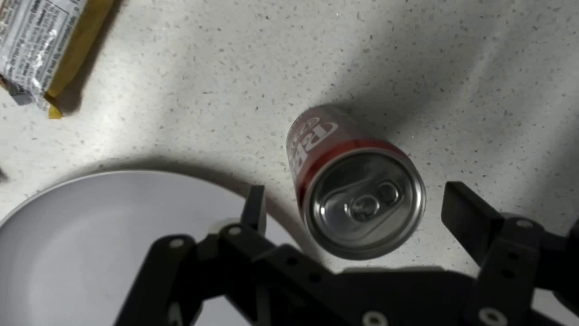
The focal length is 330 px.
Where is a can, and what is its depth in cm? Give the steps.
Location: (358, 184)
Endpoints: (313, 236), (379, 139)
Span in the image = sqrt((379 - 313)**2 + (236 - 139)**2) = 117 px
Actual span ~ 5.0 cm
Distance = focal length * actual span / span in the image = 330 * 5.0 / 117 = 14.1 cm
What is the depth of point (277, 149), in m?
0.241
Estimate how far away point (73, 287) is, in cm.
26.1
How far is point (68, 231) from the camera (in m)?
0.244
